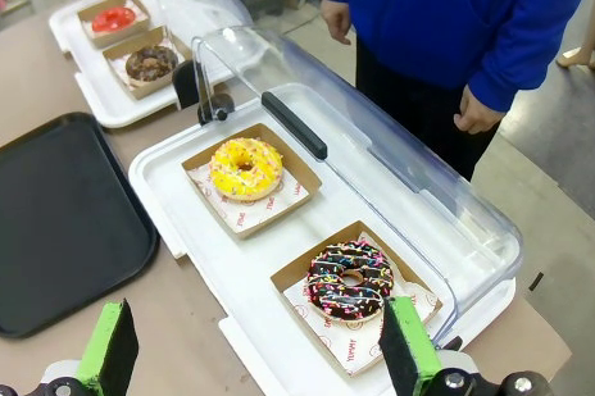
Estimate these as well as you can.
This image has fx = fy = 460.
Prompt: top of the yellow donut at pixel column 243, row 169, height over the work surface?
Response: approximately 1.7 in

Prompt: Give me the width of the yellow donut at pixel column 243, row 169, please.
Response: approximately 3.6 in

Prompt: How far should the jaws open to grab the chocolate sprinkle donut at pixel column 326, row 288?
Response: approximately 3.6 in

